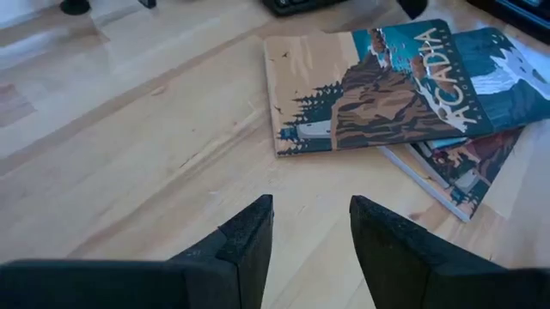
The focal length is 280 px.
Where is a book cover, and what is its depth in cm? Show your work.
Location: (371, 87)
Opposite edges: (270, 97), (466, 76)
Size in pixels = sqrt((466 - 270)^2 + (97 - 76)^2) = 197 px
True size: about 21.4 cm
Distance from the camera = focal length * true size / size in pixels = 280 * 21.4 / 197 = 30.4 cm
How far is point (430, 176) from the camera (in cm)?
27.7
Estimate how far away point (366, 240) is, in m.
0.08
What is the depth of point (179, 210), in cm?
22.7
